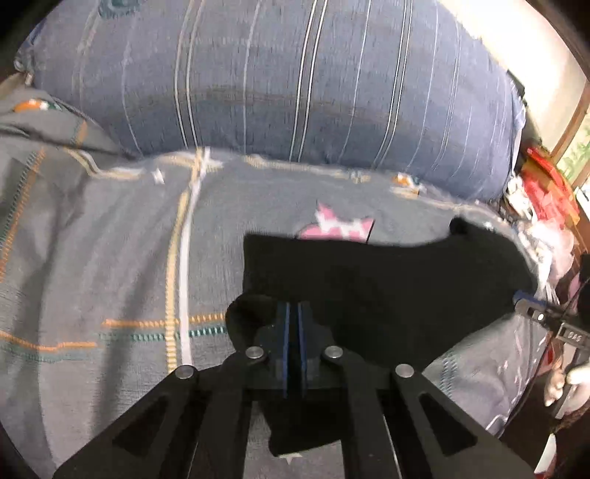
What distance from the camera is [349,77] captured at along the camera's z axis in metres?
0.246

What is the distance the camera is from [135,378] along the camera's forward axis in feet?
0.337

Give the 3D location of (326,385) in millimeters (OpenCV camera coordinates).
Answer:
(11, 45, 65)

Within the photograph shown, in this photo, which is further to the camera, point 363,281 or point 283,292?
point 363,281

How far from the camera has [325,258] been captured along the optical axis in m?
0.182

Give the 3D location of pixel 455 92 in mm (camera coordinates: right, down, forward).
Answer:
(328, -315, 287)

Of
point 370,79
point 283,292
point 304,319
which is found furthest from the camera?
point 370,79

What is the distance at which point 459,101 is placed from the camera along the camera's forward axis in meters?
0.300

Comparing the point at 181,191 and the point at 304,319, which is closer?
the point at 304,319

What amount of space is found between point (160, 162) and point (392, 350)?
29.8 centimetres

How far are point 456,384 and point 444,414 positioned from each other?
0.174m

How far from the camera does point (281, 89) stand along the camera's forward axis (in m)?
0.239

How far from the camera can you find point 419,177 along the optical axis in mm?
414

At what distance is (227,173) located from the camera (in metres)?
0.244

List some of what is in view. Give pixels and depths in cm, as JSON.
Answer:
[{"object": "black pants", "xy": [387, 280], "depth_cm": 18.4}, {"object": "patterned bedspread", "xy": [111, 258], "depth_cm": 14.4}, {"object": "big striped pillow", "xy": [277, 85], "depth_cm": 23.4}]

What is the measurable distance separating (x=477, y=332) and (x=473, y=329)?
0.053 feet

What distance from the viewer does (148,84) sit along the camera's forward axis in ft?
0.583

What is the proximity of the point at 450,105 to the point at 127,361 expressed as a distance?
0.587m
